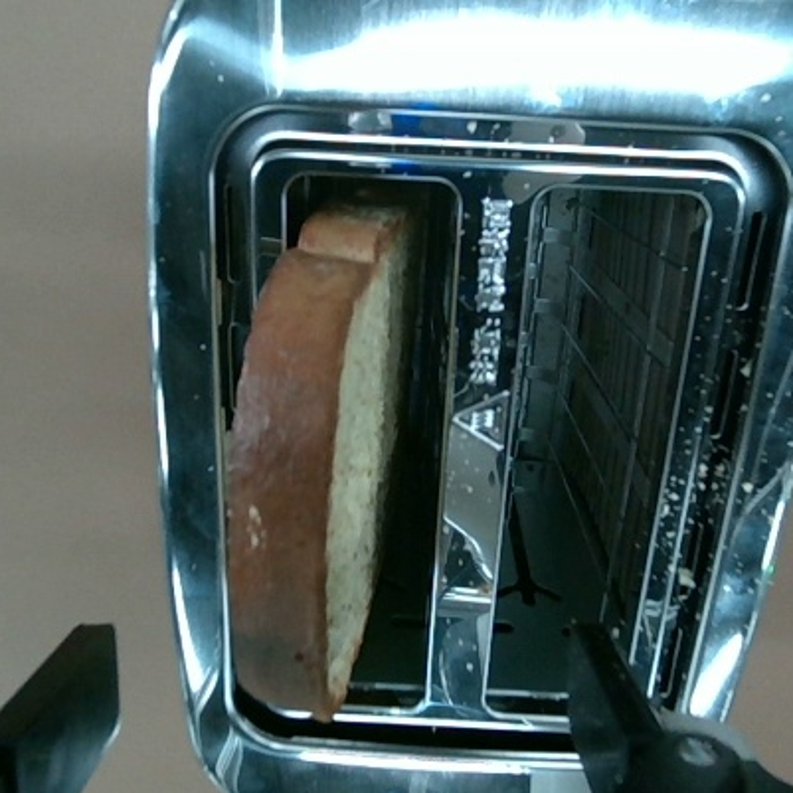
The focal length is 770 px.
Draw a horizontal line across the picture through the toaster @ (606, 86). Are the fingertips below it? Yes.
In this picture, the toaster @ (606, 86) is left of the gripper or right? Right, I think.
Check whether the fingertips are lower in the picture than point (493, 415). Yes.
